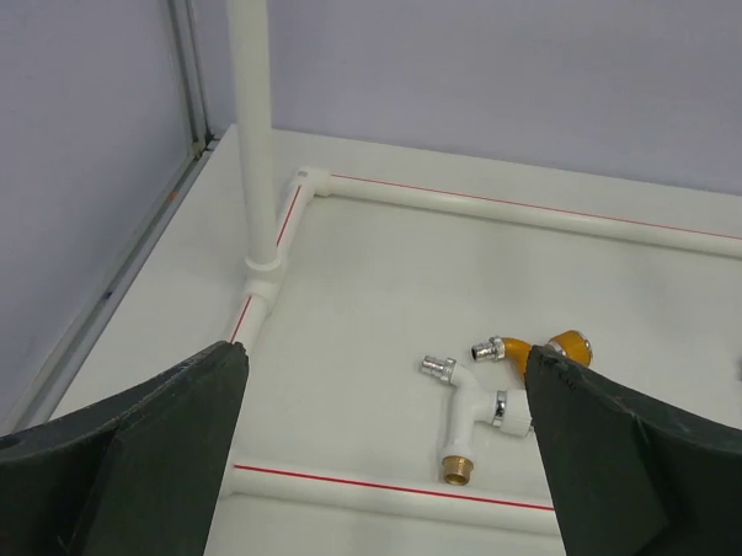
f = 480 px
Q: In gripper-forward terms, how far away is the orange-gold faucet located at [572, 345] from the tips? I need it in meters. Number only.
A: 0.170
Q: Measure the sideways offset of the orange-gold faucet located at [572, 345] from the jaws. I need it in meters.
A: 0.170 to the right
